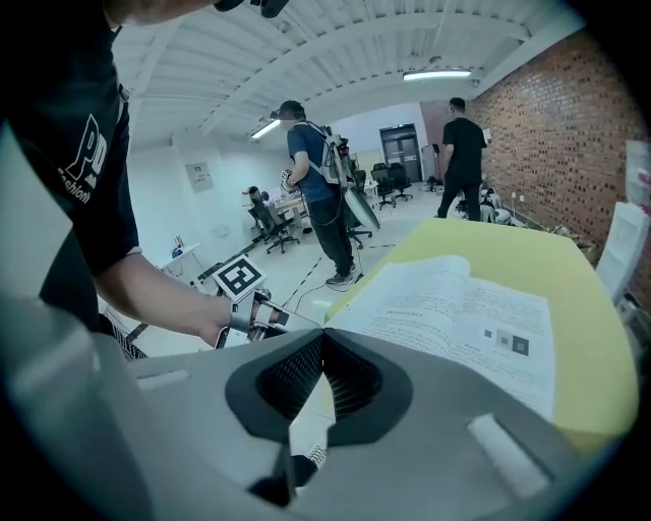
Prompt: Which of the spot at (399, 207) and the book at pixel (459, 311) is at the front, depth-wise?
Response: Should be the book at pixel (459, 311).

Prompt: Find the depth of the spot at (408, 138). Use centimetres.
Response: 413.7 centimetres, roughly.

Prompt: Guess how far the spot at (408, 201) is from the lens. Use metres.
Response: About 3.666 metres from the camera.

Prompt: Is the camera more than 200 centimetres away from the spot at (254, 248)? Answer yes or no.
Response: yes

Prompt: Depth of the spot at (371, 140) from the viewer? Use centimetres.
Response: It's about 423.7 centimetres away.

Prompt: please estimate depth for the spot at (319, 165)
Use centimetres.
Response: It's 102.2 centimetres away.

